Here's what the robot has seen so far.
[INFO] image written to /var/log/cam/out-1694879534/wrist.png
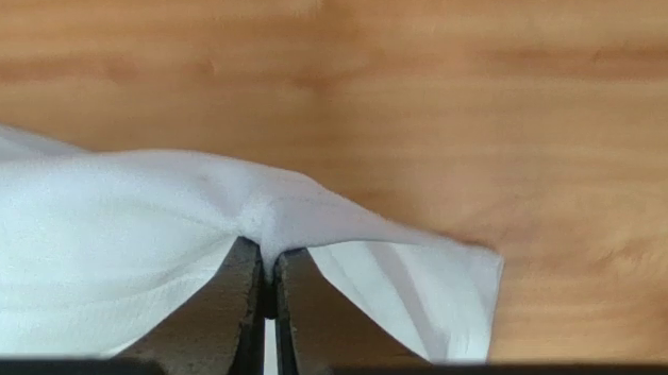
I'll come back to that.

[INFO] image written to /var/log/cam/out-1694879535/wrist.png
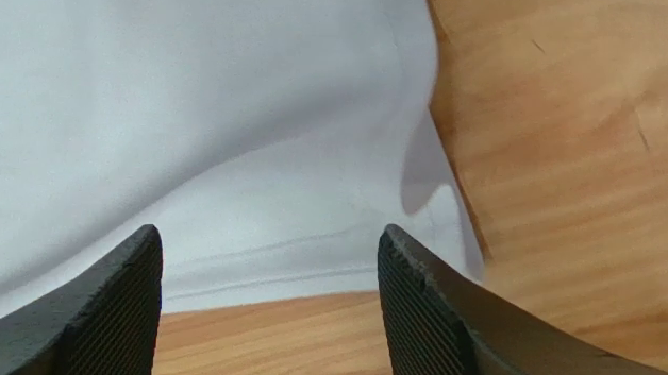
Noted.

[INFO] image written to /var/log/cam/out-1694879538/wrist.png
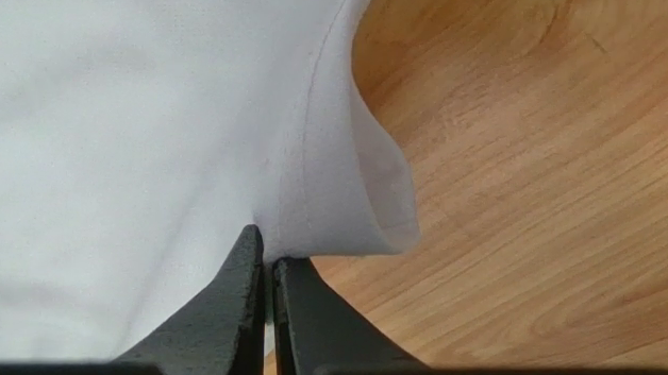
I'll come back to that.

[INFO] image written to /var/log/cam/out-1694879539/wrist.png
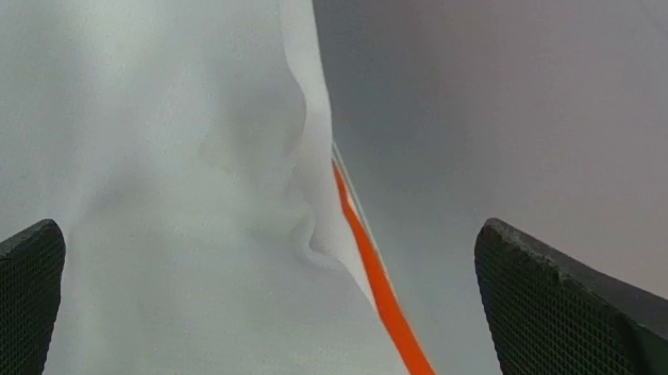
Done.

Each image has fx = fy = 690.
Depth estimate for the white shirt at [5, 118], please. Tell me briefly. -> Estimated at 0.177 m.
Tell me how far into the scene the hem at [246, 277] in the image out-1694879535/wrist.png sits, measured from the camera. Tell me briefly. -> Its depth is about 0.264 m.
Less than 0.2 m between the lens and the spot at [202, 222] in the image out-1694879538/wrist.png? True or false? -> False
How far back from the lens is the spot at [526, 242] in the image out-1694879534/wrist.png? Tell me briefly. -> 0.373 m.
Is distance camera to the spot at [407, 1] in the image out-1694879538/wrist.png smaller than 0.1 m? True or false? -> False
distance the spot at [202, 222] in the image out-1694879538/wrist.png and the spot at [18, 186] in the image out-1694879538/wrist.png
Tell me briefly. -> ~0.087 m
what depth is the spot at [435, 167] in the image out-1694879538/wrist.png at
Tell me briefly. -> The spot at [435, 167] in the image out-1694879538/wrist.png sits about 0.197 m away.
